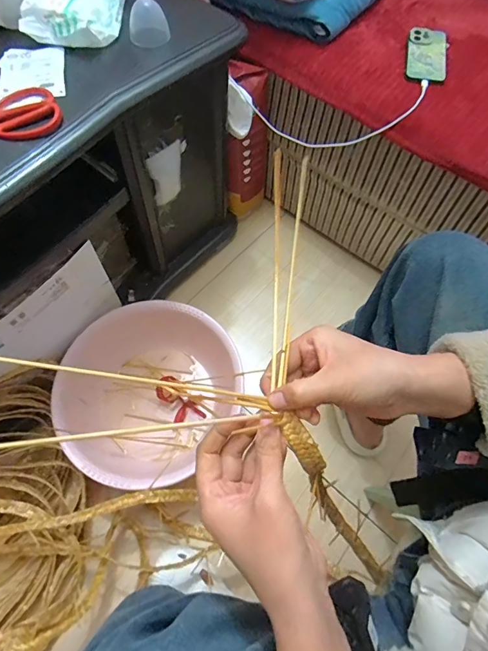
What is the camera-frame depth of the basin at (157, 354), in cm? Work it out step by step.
Edges: (52, 390), (243, 390)
True span across the line of sight ≈ 39.7 cm
Span in the image = 243 − 52 = 191 px
Focal length ≈ 390 px
Depth = focal length × true span ÷ span in the image = 390 × 39.7 ÷ 191 = 81.1 cm
